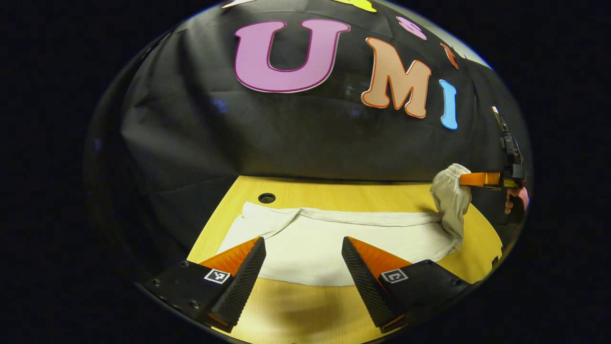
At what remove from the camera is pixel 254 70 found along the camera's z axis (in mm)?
79

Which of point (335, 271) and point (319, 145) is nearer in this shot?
point (335, 271)

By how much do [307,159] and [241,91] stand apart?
8.3 centimetres

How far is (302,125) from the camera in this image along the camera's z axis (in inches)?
4.35

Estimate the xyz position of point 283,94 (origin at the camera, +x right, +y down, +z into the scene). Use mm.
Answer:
(-15, -64, 94)

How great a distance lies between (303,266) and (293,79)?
0.136m

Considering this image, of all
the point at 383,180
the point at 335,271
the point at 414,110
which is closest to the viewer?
the point at 335,271

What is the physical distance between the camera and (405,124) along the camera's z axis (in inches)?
4.28

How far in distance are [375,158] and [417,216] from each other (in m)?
0.077

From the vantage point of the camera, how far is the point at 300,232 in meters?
0.097

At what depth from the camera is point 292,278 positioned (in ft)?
0.224

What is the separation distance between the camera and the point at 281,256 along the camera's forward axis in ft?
0.264

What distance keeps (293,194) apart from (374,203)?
0.074 meters

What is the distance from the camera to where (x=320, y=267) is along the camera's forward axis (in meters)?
0.076

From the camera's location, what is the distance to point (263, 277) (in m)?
0.066

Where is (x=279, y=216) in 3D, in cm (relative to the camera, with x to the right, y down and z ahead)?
(-1.8, 3.4, 10.4)

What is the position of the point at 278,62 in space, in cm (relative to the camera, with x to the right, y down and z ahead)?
(-1.8, -8.6, 7.6)

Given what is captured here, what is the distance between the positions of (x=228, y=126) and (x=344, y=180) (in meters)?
0.123

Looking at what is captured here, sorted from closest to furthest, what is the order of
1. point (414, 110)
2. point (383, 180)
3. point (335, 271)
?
point (335, 271) → point (414, 110) → point (383, 180)

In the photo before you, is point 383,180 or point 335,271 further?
point 383,180

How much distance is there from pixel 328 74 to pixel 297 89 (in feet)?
0.084

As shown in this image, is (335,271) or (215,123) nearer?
(335,271)

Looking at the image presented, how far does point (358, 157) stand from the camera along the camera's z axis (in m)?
0.131
